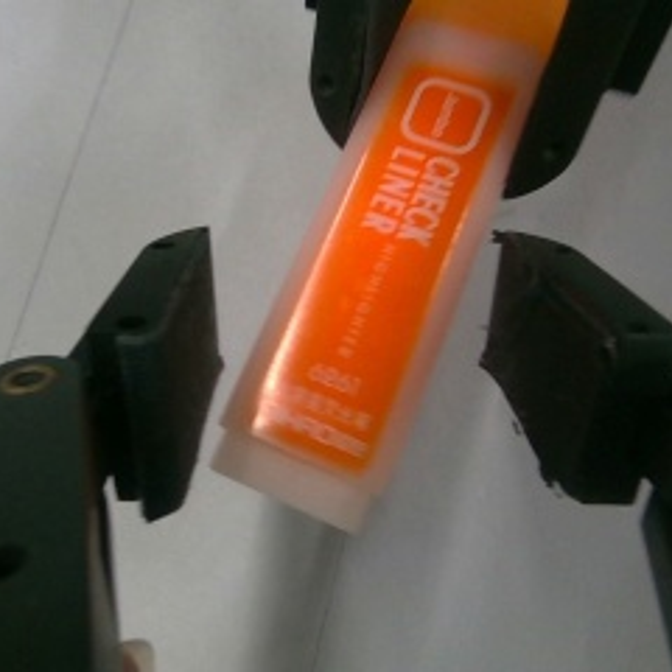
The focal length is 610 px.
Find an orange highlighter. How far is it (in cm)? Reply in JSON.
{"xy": [320, 415], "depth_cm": 8.2}
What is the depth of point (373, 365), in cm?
8.4
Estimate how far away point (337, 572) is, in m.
0.136
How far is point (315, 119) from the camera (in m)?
0.156
